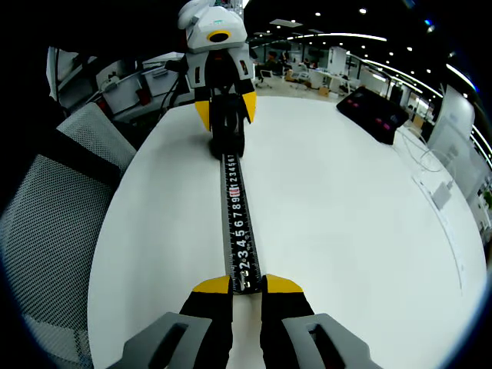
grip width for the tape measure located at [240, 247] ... 2.5 cm
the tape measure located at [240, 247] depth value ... 13.5 cm
